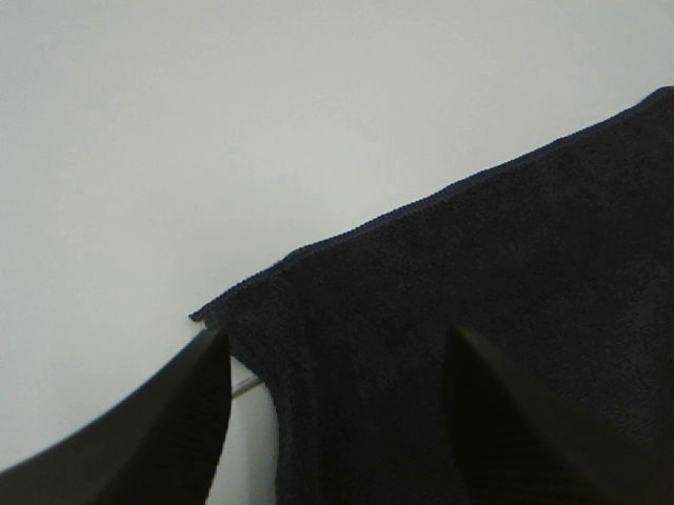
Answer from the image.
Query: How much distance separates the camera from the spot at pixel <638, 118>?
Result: about 25.7 cm
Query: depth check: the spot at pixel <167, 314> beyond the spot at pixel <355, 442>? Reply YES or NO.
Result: YES
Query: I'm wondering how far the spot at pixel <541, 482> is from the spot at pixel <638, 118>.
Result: about 23.9 cm
